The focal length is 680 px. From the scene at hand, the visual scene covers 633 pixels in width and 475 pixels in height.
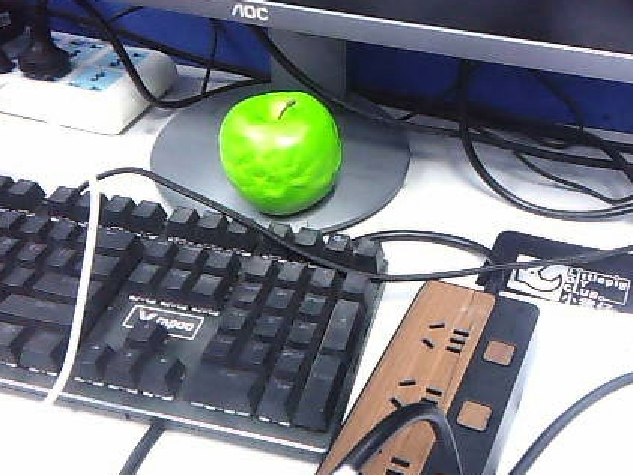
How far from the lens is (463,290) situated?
15.16 inches

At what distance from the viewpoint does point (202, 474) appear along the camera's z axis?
13.48 inches

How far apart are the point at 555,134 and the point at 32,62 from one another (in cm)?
42.2

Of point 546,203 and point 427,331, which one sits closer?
point 427,331

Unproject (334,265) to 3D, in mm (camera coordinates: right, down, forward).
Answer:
(10, 16, 395)

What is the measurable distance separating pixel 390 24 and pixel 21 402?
0.290m

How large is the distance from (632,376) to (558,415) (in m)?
0.048

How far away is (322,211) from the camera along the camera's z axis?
1.560 feet

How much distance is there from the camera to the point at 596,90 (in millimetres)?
548

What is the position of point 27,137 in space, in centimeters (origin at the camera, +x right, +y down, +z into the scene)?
(-23.0, -8.0, 57.4)

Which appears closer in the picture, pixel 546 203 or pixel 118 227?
pixel 118 227

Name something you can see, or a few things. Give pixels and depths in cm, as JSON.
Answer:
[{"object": "power strip", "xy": [409, 456], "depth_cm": 30.9}]

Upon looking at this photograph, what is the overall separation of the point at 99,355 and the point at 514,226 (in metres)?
0.285

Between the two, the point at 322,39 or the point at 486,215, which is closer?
the point at 486,215

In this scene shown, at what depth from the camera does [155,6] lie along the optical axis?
0.446m

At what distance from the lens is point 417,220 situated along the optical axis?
48.5 centimetres

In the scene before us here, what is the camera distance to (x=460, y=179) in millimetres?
519

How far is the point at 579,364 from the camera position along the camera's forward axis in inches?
14.85
